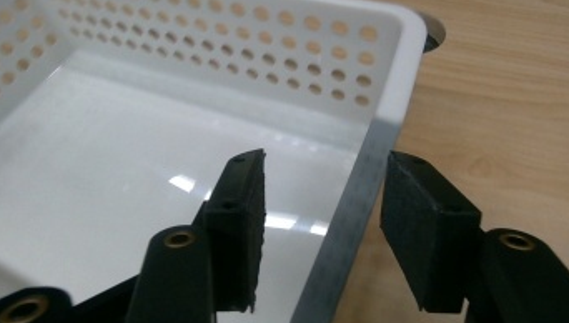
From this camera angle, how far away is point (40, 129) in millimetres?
263

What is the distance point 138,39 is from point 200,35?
5.8 cm

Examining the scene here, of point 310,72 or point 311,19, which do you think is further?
point 310,72

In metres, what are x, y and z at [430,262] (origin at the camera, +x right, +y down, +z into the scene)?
(0.031, 0.021, 0.076)

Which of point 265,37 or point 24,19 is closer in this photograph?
point 265,37

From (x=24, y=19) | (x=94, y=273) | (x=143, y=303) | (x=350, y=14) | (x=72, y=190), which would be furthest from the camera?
(x=24, y=19)

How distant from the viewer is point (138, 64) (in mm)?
276

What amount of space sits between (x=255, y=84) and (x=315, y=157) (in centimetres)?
6.2

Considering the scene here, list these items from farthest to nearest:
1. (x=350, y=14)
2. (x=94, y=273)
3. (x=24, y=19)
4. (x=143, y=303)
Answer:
(x=24, y=19) > (x=94, y=273) > (x=350, y=14) > (x=143, y=303)

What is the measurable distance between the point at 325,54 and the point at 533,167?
0.135 meters

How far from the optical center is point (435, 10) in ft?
0.938

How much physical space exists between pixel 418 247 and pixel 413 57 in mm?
97

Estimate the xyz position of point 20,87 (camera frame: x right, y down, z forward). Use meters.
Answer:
(-0.199, -0.056, 0.274)

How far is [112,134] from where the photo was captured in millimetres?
253

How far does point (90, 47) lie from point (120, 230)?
163 millimetres

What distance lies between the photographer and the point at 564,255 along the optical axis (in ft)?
0.574

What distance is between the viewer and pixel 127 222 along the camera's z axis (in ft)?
0.701

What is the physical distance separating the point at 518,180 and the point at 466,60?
98mm

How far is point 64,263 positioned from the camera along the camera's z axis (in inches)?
7.96

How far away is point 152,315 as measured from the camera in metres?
0.053

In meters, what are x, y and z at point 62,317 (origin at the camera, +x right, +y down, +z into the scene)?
(-0.034, 0.024, 0.055)

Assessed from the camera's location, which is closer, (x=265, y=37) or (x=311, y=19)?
(x=311, y=19)

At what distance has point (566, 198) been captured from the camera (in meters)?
0.190
